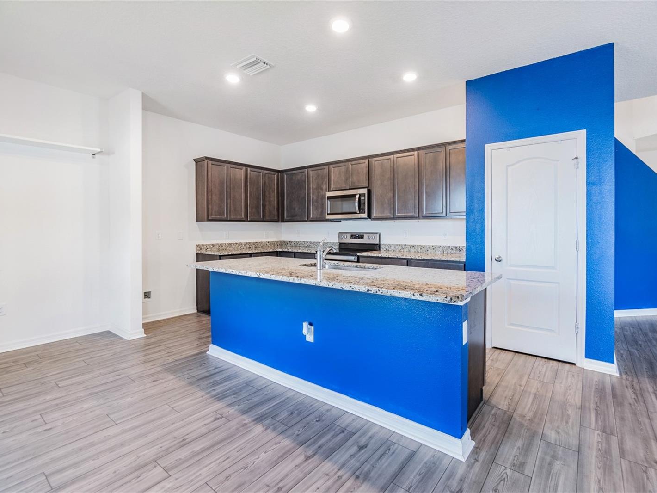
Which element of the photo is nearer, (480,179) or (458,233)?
(480,179)

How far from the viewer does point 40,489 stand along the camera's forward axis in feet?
5.30

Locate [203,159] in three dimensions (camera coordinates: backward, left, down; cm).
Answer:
(-487, 182, -128)

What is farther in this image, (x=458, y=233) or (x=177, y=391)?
(x=458, y=233)

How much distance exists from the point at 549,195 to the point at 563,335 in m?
1.31

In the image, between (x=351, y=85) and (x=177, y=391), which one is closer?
(x=177, y=391)

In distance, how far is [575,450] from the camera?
1.74 metres

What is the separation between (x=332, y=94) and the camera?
3.82 meters

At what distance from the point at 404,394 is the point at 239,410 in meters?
1.13

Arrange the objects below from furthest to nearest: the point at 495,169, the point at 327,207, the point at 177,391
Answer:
the point at 327,207
the point at 495,169
the point at 177,391

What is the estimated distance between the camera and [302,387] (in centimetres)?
249

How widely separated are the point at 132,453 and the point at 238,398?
2.34 ft

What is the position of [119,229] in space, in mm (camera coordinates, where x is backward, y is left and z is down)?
(-3939, 2436, -204)

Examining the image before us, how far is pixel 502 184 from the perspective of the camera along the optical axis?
10.5 feet

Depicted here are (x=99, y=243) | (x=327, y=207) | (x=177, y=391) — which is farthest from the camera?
(x=327, y=207)

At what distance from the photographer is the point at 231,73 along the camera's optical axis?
10.8ft

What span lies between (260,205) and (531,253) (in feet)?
13.4

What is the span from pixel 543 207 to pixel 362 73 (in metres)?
2.21

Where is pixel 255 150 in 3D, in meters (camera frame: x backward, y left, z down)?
(-5.95, 1.31, -1.74)

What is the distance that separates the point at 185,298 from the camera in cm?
497

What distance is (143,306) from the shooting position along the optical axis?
14.9 ft

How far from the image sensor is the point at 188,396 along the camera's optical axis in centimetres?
246

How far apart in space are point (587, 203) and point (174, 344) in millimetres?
4293
